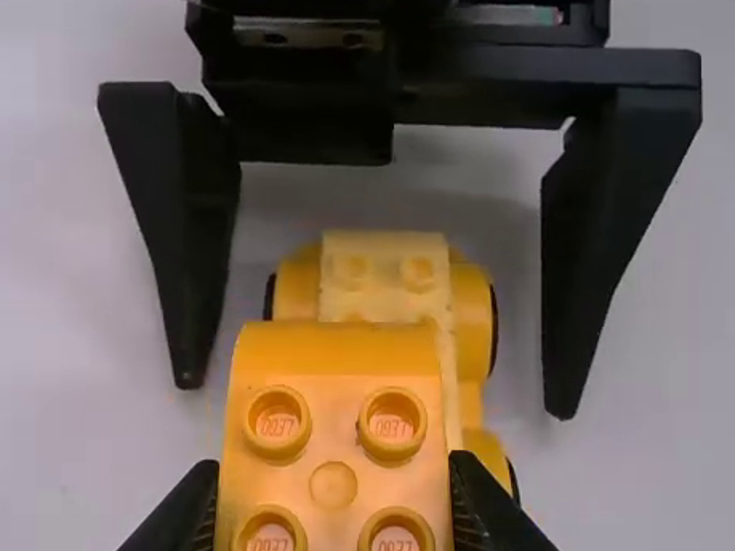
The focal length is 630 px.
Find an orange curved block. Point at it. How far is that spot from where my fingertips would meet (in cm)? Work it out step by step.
Where the fingertips would meet: pixel (334, 491), depth ≈ 9.5 cm
Orange curved block: pixel (333, 474), depth ≈ 8.5 cm
Ahead = object depth - fingertip depth = 8.5 - 9.5 = -1.0 cm
Right of the fingertips ≈ 0.0 cm
Down from the fingertips ≈ -0.6 cm
Straight-line distance = sqrt(ahead^2 + right^2 + down^2) = sqrt((-1.0)^2 + 0.0^2 + (-0.6)^2) = 1.2 cm
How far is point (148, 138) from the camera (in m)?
0.148
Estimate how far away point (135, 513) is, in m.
0.159
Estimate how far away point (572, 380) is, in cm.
15.2
